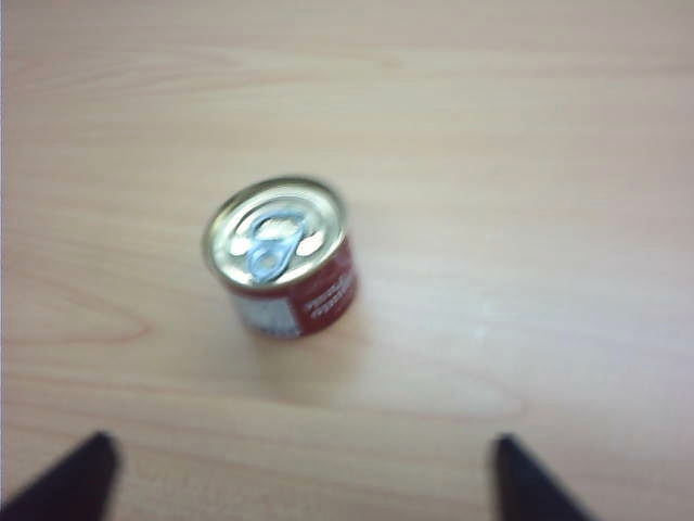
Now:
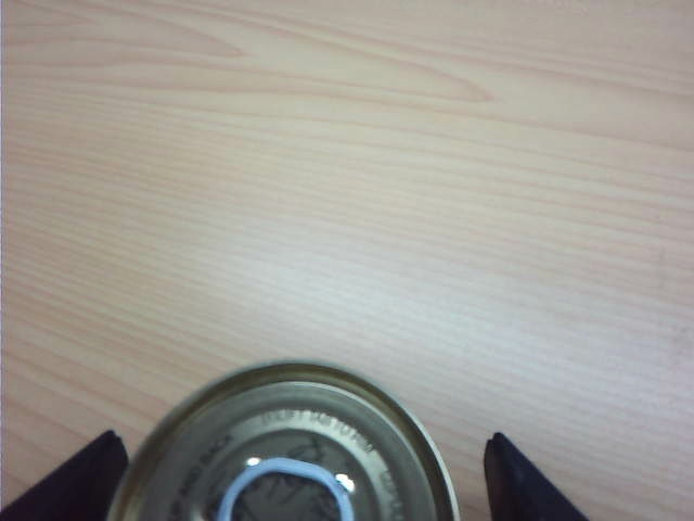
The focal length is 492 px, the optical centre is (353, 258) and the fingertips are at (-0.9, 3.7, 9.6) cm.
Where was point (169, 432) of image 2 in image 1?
[232, 201]
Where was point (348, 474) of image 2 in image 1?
[305, 211]
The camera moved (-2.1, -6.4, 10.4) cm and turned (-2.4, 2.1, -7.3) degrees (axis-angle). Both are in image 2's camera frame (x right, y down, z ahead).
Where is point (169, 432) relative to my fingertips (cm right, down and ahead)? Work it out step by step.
Match in image 1: (232, 201)
Lens distortion: small
With the camera's turn undone = (232, 201) rotated by (2.4, -2.1, 7.3) degrees = (222, 163)
Parallax in y = 163 - 432 = -269 px
Pixels from centre = 163 - 258 = -95 px
Depth = (focal length · move down - pixels from centre · move ahead) / parallax = (492 · (-6.4) - (-95) · 10.4) / (-269) = (-3148.8 - (-988)) / (-269) = -2160.8 / (-269) = 8.0 cm
Right of the camera = (x - centre x) · depth / focal length = (169 - 353) · 8.0 / 492 = -3.0 cm
Down from the camera = (y - centre y) · depth / focal length = (432 - 258) · 8.0 / 492 = 2.8 cm
Offset = (right, down, depth) - fingertips = (-3.0, 2.8, 8.0) - (-0.9, 3.7, 9.6) = (-2.1, -0.9, -1.6) cm
If I closed now, would that point be between the fingertips? maybe
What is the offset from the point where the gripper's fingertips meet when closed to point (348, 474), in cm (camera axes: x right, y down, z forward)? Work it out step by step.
Match in image 1: (305, 211)
Lens distortion: small
With the camera's turn undone = (305, 211) rotated by (2.4, -2.1, 7.3) degrees = (294, 183)
Parallax in y = 183 - 474 = -291 px
Pixels from centre = 183 - 258 = -75 px
Depth = (focal length · move down - pixels from centre · move ahead) / parallax = (492 · (-6.4) - (-75) · 10.4) / (-291) = (-3148.8 - (-780)) / (-291) = -2368.8 / (-291) = 8.1 cm
Right of the camera = (x - centre x) · depth / focal length = (348 - 353) · 8.1 / 492 = -0.1 cm
Down from the camera = (y - centre y) · depth / focal length = (474 - 258) · 8.1 / 492 = 3.6 cm
Offset = (right, down, depth) - fingertips = (-0.1, 3.6, 8.1) - (-0.9, 3.7, 9.6) = (0.8, -0.1, -1.5) cm
If I closed now, would that point be between the fingertips? yes
